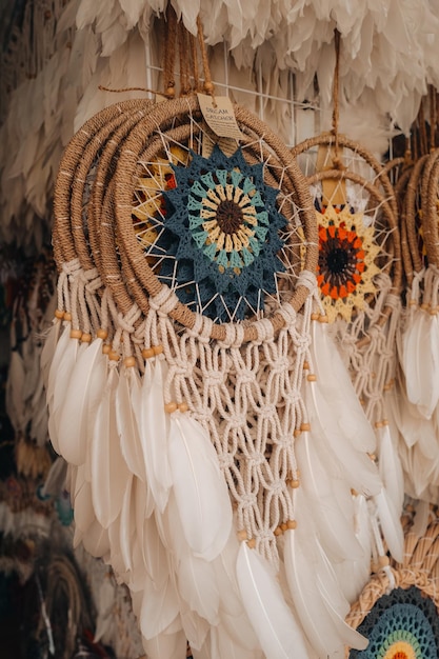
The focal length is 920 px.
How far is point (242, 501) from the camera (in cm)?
82.3
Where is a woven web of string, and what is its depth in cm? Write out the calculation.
Pixel: (244, 407)
Edges: (208, 319), (276, 561)
Apparent span = sqrt((276 - 208)^2 + (561 - 319)^2) = 251 px
Actual span ≈ 22.7 cm
Depth = focal length * actual span / apparent span = 920 * 22.7 / 251 = 83.2 cm
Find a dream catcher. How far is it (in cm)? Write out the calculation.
Pixel: (360, 288)
Edges: (335, 36), (398, 554)
Apparent span = sqrt((398 - 335)^2 + (554 - 36)^2) = 522 px
Actual span ≈ 57.0 cm
Depth = focal length * actual span / apparent span = 920 * 57.0 / 522 = 100.5 cm
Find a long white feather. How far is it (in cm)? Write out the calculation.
Pixel: (107, 458)
Edges: (105, 527), (110, 370)
Apparent span = sqrt((110 - 105)^2 + (527 - 370)^2) = 157 px
Actual span ≈ 13.5 cm
Depth = focal length * actual span / apparent span = 920 * 13.5 / 157 = 79.1 cm
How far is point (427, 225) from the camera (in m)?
0.999
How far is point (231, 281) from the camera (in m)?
0.838
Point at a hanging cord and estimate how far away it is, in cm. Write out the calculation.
Pixel: (336, 100)
Edges: (336, 27), (336, 168)
Apparent span = 168 - 27 = 141 px
Actual span ≈ 15.2 cm
Depth = focal length * actual span / apparent span = 920 * 15.2 / 141 = 99.2 cm
